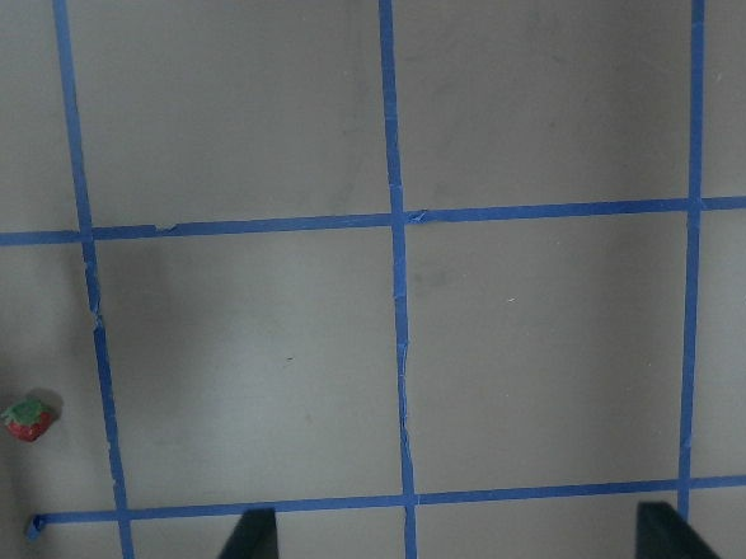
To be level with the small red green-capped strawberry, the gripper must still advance 11.7 inches.
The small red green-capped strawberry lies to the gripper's left.
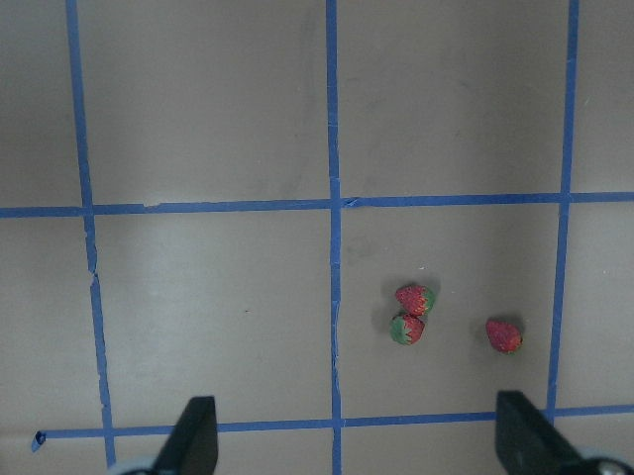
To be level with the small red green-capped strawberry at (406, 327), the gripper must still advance 11.5 inches.
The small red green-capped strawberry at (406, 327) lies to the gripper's right.
